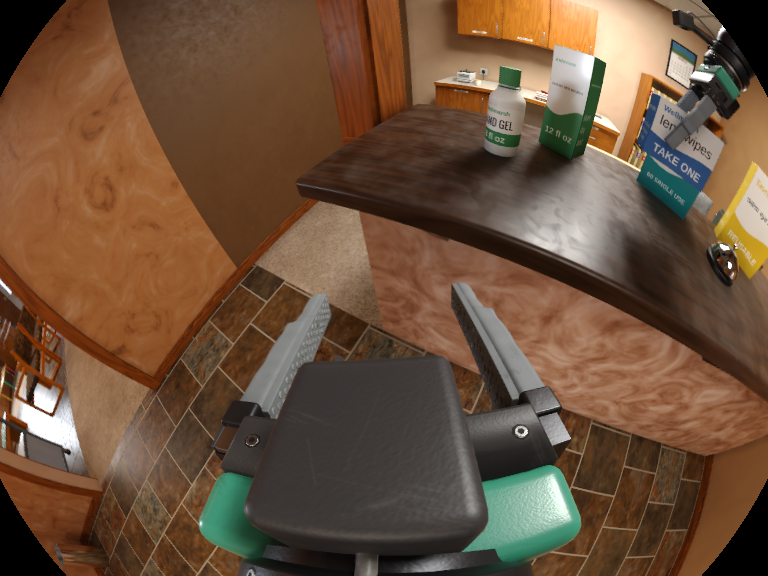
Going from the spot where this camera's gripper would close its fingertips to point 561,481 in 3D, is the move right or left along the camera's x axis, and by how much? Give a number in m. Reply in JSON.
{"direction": "right", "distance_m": 0.033}

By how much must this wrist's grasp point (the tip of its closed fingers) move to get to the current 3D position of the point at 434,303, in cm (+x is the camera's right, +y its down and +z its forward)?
(17.7, 4.8, 74.3)

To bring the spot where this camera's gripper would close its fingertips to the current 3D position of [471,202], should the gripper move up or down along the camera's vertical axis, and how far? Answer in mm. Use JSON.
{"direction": "up", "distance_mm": 104}

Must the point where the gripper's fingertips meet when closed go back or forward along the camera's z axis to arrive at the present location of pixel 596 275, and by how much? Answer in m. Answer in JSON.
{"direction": "forward", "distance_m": 0.029}

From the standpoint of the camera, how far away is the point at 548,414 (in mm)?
61

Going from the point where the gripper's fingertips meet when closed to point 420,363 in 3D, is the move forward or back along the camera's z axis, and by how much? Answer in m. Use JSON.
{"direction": "back", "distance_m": 0.122}

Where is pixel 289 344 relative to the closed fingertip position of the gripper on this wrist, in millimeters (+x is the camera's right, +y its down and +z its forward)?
(-48, 18, -56)

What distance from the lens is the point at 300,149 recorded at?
1729mm

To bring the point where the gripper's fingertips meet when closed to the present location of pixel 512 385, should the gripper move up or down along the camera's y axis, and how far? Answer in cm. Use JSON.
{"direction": "down", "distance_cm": 2.5}

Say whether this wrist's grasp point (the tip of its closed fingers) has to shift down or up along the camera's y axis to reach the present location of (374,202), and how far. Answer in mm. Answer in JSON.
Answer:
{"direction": "up", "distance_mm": 109}

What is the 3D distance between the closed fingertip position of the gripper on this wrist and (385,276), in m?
0.781

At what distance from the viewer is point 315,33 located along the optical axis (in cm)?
120.9

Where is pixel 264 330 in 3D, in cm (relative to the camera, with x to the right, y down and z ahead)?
(-72.4, 25.8, 143.8)

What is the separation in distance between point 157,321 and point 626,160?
13.794ft

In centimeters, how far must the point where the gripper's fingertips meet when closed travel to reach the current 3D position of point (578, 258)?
20.2

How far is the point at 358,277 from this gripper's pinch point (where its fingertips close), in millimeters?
1447

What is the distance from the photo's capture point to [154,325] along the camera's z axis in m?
1.154

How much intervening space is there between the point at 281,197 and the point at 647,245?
2039mm

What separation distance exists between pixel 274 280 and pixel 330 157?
4.798 ft

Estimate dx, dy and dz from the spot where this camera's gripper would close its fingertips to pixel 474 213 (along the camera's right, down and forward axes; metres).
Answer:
(0.093, -0.087, 0.088)
